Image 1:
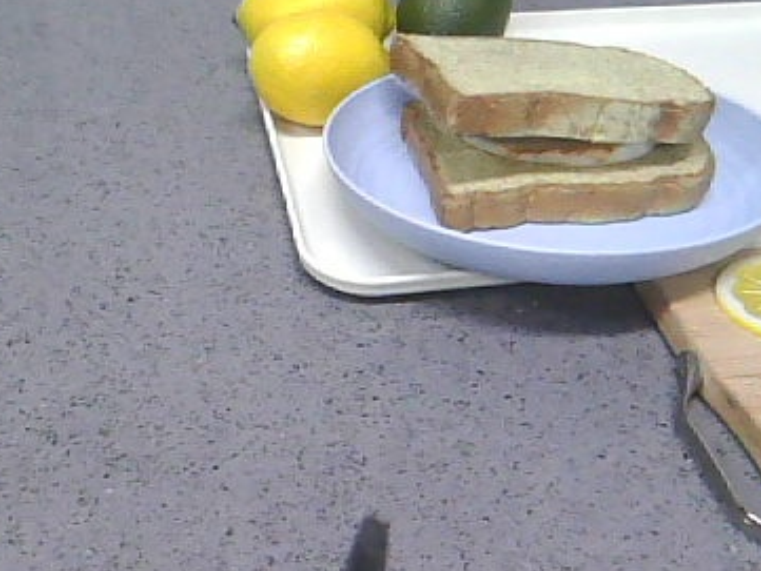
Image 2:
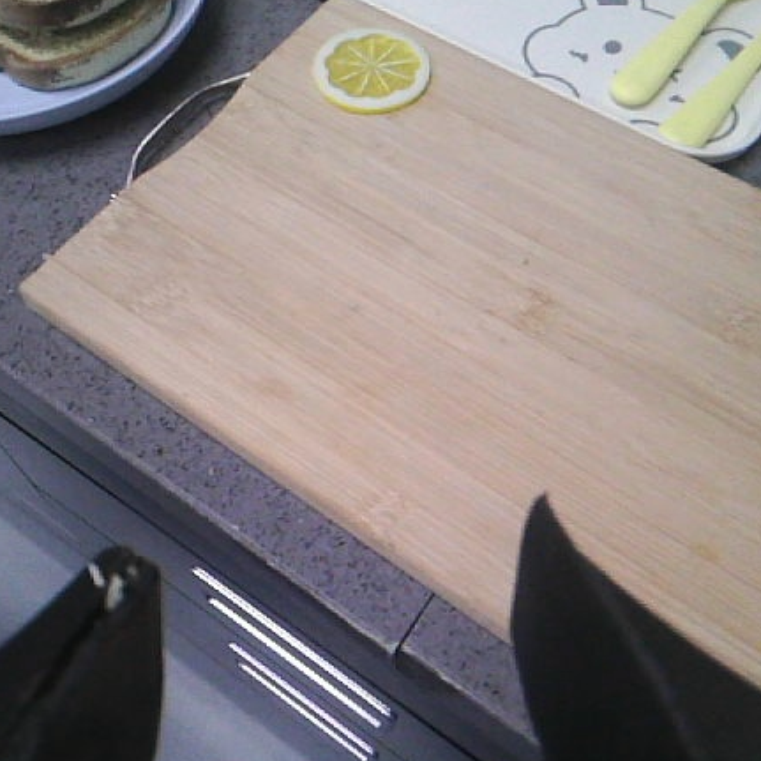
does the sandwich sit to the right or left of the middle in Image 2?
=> left
